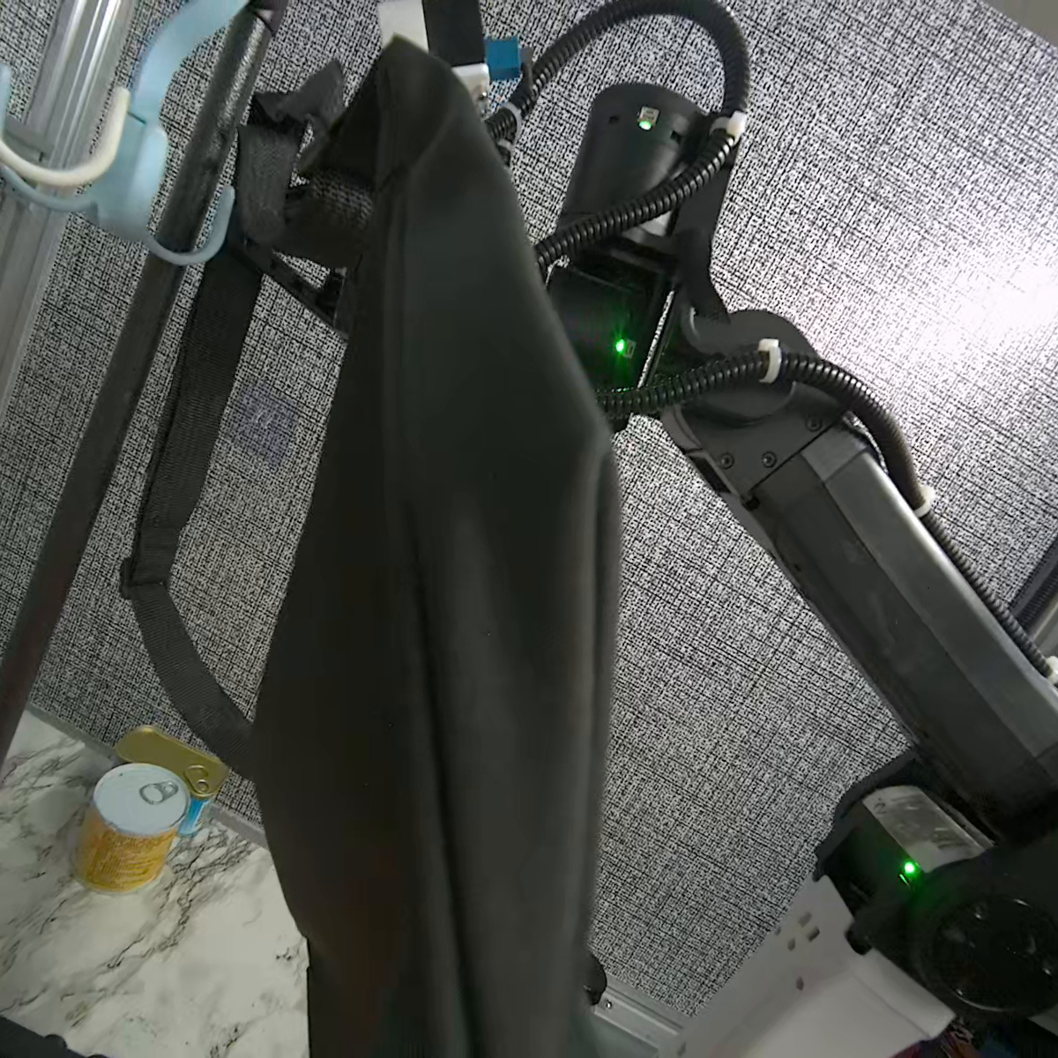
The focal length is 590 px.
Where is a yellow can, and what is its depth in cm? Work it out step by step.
Location: (139, 802)
Edges: (86, 814), (172, 843)
Span in the image = √((172 − 86)² + (843 − 814)²) = 91 px
Physical span ≈ 6.8 cm
Depth = focal length × physical span ÷ span in the image = 590 × 6.8 ÷ 91 = 44.1 cm
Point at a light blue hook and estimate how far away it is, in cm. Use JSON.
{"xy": [115, 204], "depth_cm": 20.8}
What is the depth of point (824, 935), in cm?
7.5
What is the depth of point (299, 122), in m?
0.240
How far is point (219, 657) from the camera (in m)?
0.630
